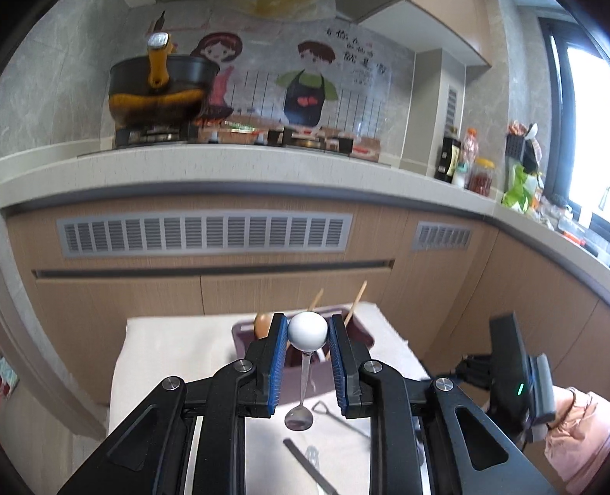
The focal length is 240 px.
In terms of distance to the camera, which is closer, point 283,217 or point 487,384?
point 487,384

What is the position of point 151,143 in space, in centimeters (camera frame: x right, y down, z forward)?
(-37.5, -26.0, 45.7)

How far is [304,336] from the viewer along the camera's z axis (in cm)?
10.8

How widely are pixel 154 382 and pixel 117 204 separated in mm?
292

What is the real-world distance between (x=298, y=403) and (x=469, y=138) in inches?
43.84

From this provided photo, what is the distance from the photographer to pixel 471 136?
0.765 meters

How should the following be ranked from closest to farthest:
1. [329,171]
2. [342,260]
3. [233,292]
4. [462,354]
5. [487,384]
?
[487,384] → [329,171] → [233,292] → [342,260] → [462,354]

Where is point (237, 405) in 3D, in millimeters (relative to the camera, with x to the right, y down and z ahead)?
(-21, 48, 60)

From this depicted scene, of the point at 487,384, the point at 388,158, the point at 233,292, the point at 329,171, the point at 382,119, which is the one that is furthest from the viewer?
the point at 388,158

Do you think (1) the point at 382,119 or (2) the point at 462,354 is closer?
(2) the point at 462,354

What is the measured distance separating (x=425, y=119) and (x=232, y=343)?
112.8 centimetres

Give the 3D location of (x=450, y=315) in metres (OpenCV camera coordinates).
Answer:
(0.573, 0.263, 0.785)

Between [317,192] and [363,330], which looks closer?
[363,330]

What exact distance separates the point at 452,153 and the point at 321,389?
38.33 inches

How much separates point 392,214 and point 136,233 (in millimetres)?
500

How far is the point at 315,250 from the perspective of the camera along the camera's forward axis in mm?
463

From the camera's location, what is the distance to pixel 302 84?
2.570ft

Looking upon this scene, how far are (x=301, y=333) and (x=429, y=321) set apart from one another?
32.40 inches

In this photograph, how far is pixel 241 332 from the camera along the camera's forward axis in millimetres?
292

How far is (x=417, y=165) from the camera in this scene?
962mm

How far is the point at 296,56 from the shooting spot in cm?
71.9

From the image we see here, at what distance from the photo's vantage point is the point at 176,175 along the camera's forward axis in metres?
0.300

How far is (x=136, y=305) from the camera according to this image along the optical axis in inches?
14.97
